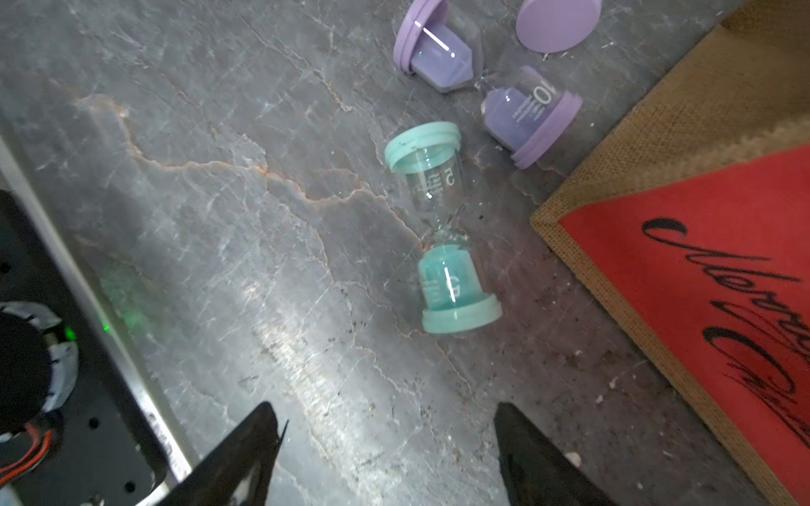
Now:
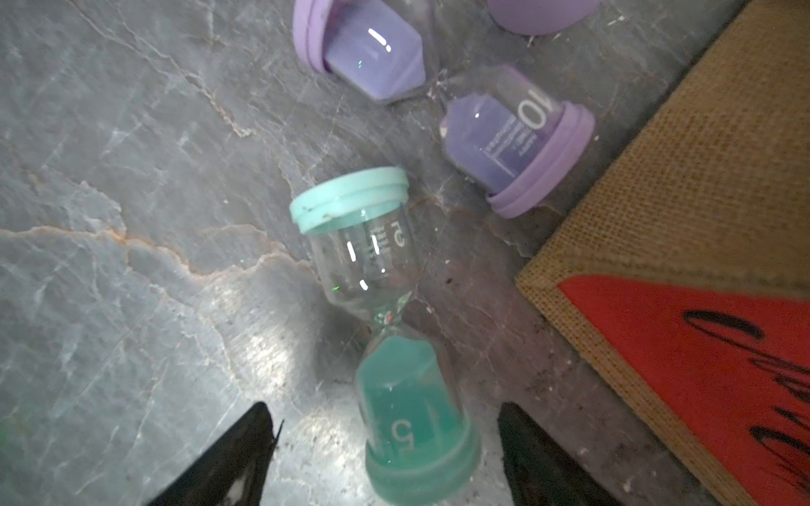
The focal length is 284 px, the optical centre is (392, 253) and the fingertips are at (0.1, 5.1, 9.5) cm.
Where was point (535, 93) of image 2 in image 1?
[545, 83]
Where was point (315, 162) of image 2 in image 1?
[393, 131]
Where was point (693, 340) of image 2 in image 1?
[651, 250]
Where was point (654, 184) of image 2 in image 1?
[628, 150]
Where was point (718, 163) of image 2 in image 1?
[668, 134]
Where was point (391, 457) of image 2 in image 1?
[443, 303]
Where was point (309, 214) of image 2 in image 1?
[402, 147]
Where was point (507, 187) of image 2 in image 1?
[523, 145]
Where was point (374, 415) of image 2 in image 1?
[432, 280]
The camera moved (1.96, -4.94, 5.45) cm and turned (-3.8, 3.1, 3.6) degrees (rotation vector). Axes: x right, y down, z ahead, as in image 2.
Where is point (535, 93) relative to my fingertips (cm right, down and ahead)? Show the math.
In image 1: (545, 83)
Lens distortion: small, but non-square pixels can throw off triangulation
Depth ≈ 9.3 cm
Right of the camera ≈ 4.7 cm
Down from the camera ≈ -4.9 cm
From the fingertips = (right, down, depth) - fingertips = (4.7, -4.9, 9.3) - (0.1, 5.1, 9.5) = (4.6, -10.0, -0.2) cm
Between the fingers? no
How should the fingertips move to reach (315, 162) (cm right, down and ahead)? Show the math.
In image 1: (393, 131)
Lens distortion: small, but non-square pixels can throw off triangulation
Depth ≈ 12.6 cm
Right of the camera ≈ -3.4 cm
Down from the camera ≈ -3.7 cm
From the fingertips = (right, down, depth) - fingertips = (-3.4, -3.7, 12.6) - (0.1, 5.1, 9.5) = (-3.5, -8.8, 3.1) cm
Between the fingers? no
